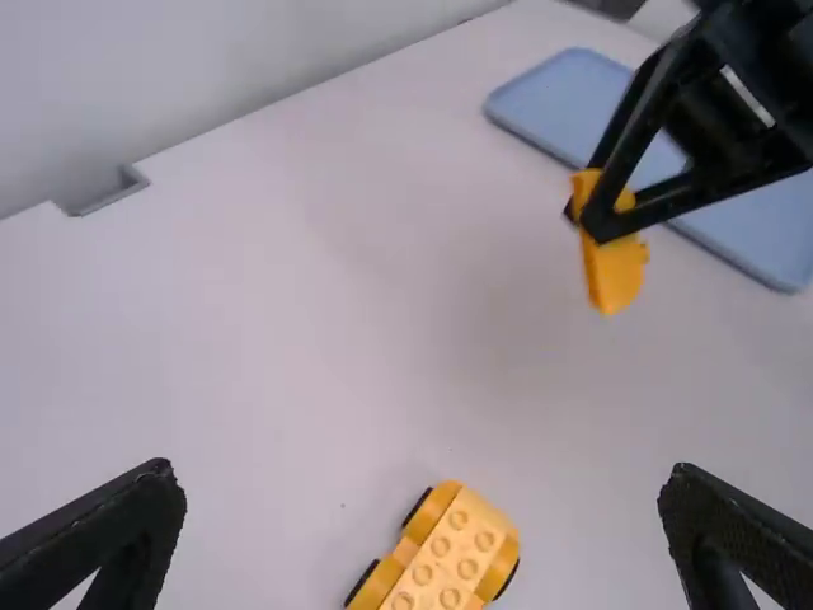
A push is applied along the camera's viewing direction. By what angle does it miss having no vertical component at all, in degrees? roughly 51°
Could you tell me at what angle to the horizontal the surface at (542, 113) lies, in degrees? roughly 1°
